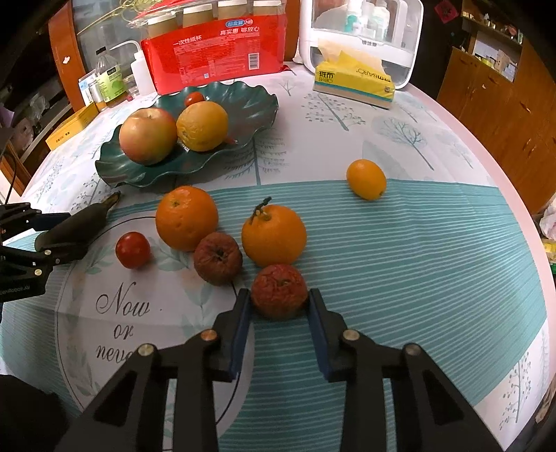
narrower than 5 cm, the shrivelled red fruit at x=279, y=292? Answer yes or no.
yes

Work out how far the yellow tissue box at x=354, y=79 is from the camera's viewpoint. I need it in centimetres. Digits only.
25.1

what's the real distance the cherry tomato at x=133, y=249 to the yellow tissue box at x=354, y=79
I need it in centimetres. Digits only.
36.5

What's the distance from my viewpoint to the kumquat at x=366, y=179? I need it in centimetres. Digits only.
15.1

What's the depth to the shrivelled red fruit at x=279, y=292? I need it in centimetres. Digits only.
10.5

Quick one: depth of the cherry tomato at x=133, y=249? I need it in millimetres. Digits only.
124

